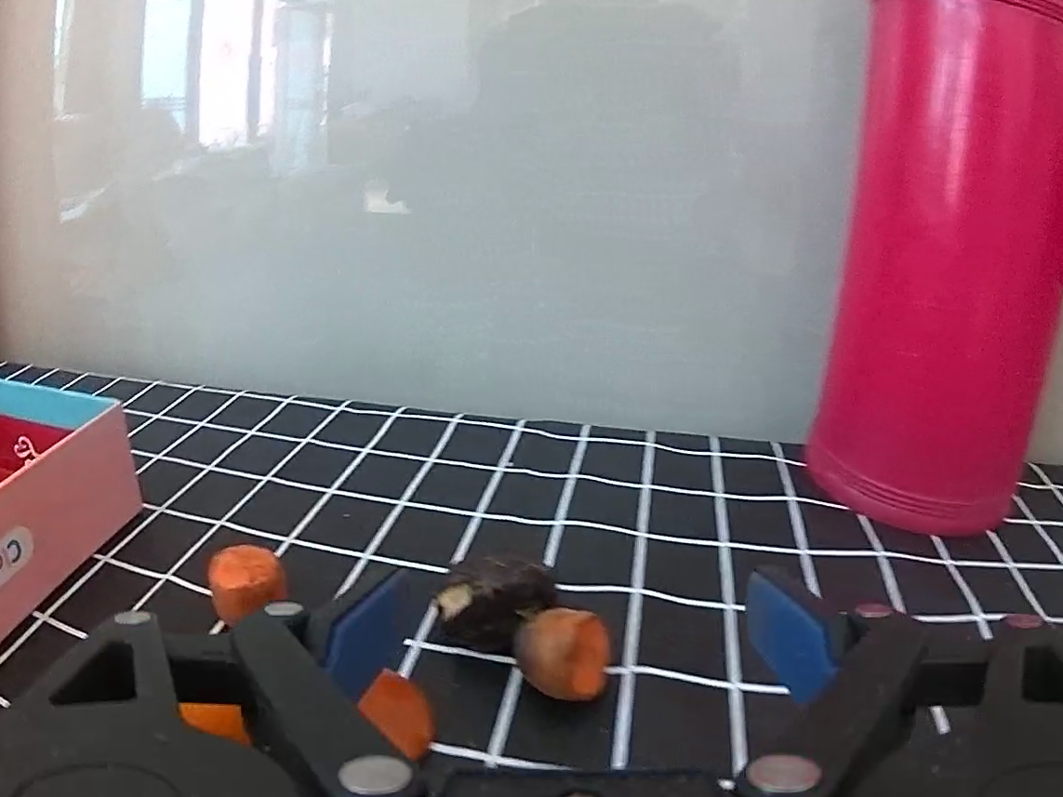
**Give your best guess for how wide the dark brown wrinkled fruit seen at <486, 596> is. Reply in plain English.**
From the image, the width of the dark brown wrinkled fruit seen at <486, 596> is estimated at 3.5 centimetres.

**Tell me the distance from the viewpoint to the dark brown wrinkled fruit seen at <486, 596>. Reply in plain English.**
The estimated depth of the dark brown wrinkled fruit seen at <486, 596> from the camera is 22.7 centimetres.

